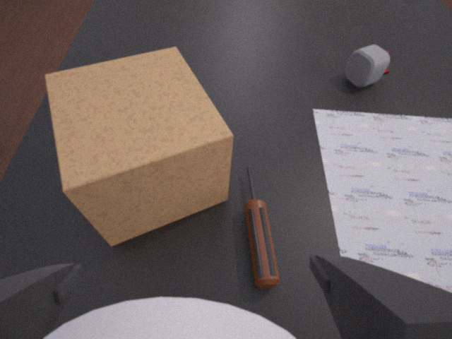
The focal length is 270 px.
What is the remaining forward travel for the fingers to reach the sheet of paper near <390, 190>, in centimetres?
Approx. 15.2 cm.
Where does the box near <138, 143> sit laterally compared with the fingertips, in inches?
1.7 in left.
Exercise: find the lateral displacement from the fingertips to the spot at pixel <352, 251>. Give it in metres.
0.121 m right.
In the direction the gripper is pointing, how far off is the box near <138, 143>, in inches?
Approx. 3.0 in.
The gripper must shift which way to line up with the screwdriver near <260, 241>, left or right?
Right.
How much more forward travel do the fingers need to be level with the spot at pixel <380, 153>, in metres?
Approx. 0.187 m.
